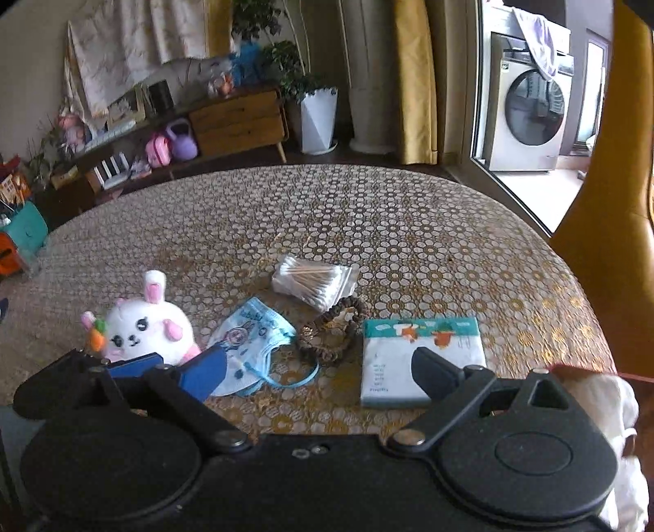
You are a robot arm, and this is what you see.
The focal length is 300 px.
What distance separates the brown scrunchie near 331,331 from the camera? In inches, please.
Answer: The brown scrunchie near 331,331 sits 12.2 inches from the camera.
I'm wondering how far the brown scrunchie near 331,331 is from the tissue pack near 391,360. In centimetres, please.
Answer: distance from the tissue pack near 391,360 to the brown scrunchie near 331,331 is roughly 7.8 centimetres
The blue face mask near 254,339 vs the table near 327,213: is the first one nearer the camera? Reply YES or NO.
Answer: YES.
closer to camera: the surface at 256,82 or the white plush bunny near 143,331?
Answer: In this photo, of the surface at 256,82 and the white plush bunny near 143,331, the one closer to the camera is the white plush bunny near 143,331.
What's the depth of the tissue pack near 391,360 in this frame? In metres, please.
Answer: The z-distance from the camera to the tissue pack near 391,360 is 0.254 metres.
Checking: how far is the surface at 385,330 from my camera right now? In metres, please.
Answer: The camera sees the surface at 385,330 at a depth of 0.276 metres.
